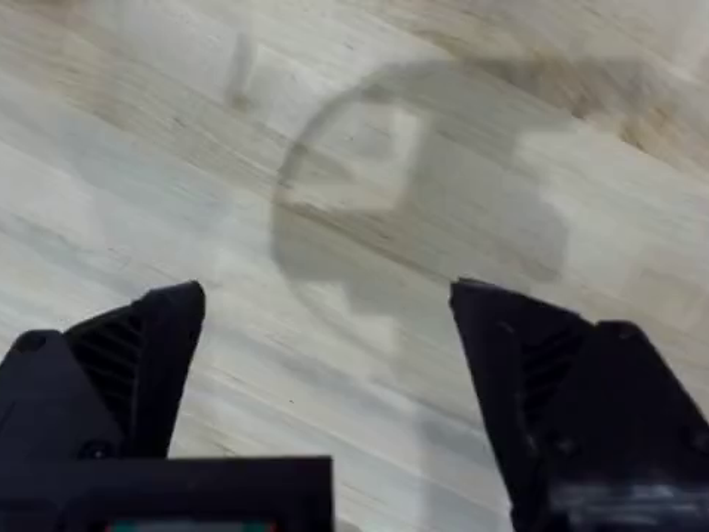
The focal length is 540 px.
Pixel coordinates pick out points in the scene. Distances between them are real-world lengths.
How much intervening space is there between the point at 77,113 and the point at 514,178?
0.30 meters

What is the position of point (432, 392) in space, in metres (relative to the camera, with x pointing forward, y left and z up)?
(0.406, -0.057, -0.094)

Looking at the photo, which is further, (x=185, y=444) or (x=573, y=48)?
(x=185, y=444)

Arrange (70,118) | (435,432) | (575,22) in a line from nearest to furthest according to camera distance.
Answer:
(575,22)
(70,118)
(435,432)

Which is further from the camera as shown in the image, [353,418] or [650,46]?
[353,418]

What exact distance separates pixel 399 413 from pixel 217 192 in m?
0.21

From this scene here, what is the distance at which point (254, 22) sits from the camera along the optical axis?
33.8cm

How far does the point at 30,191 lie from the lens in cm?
37.4

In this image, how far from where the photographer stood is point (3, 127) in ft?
1.19

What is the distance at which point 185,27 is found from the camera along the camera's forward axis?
1.116 ft

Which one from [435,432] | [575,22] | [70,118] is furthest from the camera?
[435,432]

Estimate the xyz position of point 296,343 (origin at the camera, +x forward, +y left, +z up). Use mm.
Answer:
(399, 44, -57)

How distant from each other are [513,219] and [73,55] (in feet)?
1.03

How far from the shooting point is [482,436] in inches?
16.33

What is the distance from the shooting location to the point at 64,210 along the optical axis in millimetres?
378

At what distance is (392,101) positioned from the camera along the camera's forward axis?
0.35m

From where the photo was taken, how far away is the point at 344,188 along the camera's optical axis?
14.41 inches

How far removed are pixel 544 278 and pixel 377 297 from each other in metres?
0.12

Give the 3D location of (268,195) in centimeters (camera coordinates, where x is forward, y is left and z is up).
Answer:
(36.9, 6.0, 4.8)

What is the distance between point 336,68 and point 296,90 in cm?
2.9

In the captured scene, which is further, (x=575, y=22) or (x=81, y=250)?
(x=81, y=250)

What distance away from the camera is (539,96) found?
345 mm

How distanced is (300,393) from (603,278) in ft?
0.76
